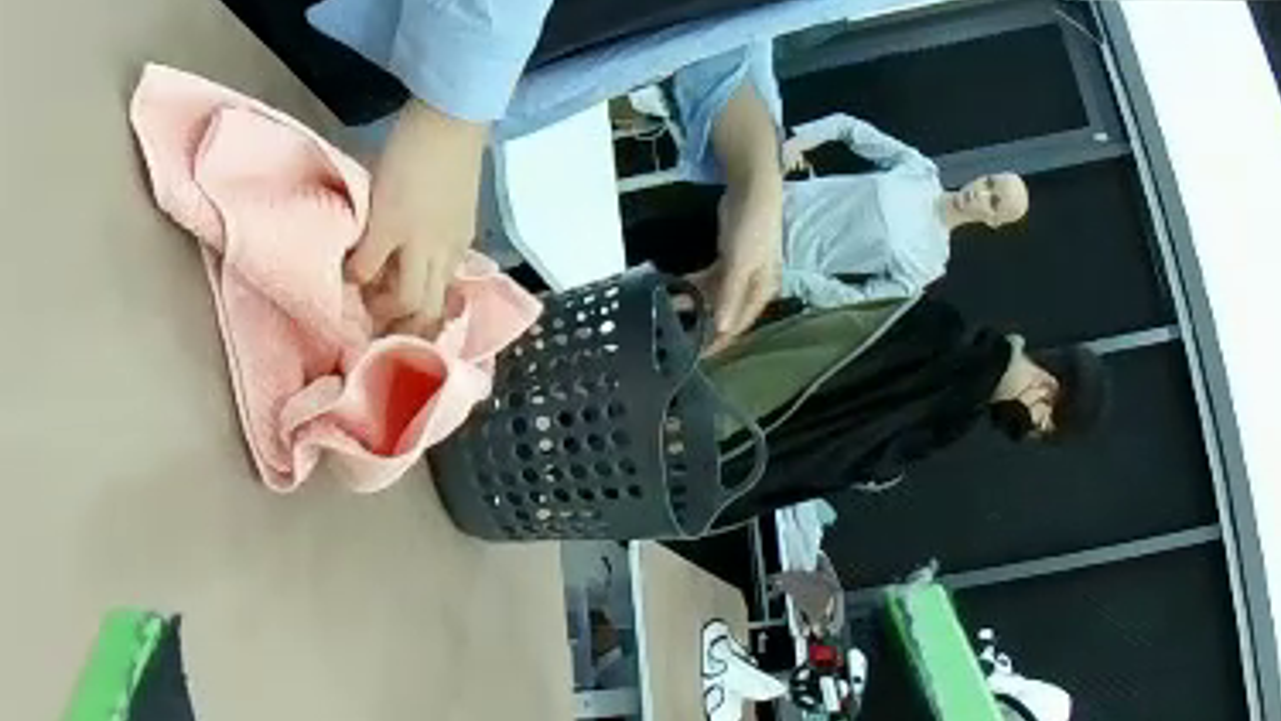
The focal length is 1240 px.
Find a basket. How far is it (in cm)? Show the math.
Position in the image: (592, 435)
Edges: (597, 285), (597, 538)
Size in the image = 538 - 285 = 253 px
Actual size ≈ 20.5 cm
Distance from the camera = focal length · actual size / size in the image = 1240 · 20.5 / 253 = 100.5 cm
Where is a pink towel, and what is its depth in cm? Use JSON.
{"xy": [274, 203], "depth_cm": 75.2}
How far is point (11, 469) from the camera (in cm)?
52.7
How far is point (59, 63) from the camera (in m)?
0.613
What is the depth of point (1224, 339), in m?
4.411
